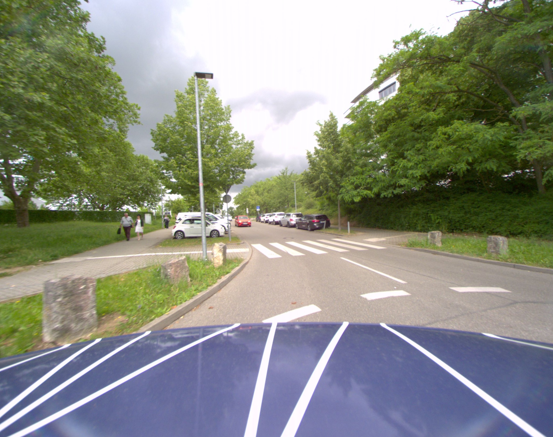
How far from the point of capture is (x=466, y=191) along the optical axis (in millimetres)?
12022

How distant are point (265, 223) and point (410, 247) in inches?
978

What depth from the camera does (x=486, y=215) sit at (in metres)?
10.3

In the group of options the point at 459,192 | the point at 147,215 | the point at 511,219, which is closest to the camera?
the point at 511,219

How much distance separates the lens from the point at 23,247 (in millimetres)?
9260

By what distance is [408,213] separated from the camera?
1371 centimetres

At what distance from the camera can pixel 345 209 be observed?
19.9 metres

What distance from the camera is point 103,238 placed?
43.7 feet

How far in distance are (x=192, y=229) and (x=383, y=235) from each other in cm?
1261

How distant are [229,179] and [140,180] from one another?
85.4 feet

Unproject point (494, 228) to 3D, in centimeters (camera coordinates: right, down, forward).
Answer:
(1023, 47, 996)

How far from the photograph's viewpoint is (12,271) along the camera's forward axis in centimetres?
651

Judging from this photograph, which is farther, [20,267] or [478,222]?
[478,222]

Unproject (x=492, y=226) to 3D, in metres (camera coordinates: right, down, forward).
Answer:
(10.18, 0.39, 10.02)

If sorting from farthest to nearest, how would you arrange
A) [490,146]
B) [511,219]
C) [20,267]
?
[511,219] → [490,146] → [20,267]

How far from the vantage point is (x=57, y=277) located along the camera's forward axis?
5820 mm

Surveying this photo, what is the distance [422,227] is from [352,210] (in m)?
7.43

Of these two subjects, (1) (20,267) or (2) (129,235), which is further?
(2) (129,235)

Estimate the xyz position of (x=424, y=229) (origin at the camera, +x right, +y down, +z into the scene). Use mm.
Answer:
(8893, 669, 12735)

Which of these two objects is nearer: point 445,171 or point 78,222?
point 445,171

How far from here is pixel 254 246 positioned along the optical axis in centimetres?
1169

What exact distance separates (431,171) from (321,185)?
20.5 ft

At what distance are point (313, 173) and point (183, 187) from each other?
27.6ft
